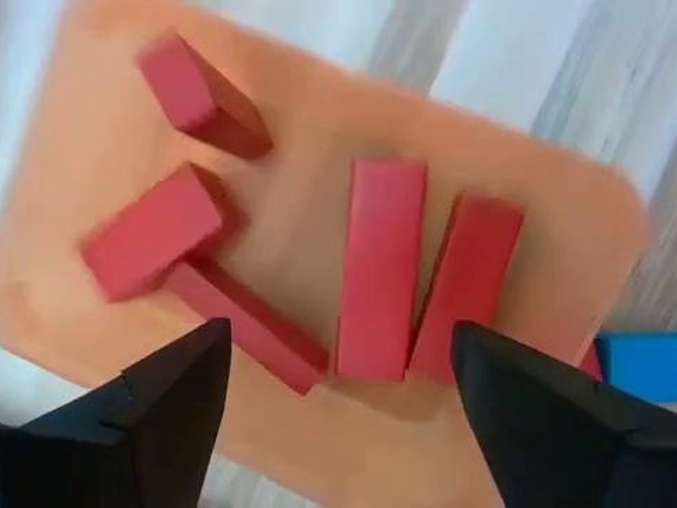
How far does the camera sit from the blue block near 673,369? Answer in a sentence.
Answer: Its depth is about 7.2 inches.
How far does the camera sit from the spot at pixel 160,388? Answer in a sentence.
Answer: Its depth is about 2.6 inches.
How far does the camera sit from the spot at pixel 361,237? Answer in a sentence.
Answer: Its depth is about 7.1 inches.
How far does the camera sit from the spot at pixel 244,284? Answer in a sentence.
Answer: Its depth is about 8.2 inches.
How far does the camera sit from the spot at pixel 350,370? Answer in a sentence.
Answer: Its depth is about 7.6 inches.
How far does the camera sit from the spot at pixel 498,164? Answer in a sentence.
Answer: Its depth is about 7.7 inches.
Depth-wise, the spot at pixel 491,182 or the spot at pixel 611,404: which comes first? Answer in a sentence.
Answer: The nearer one is the spot at pixel 611,404.
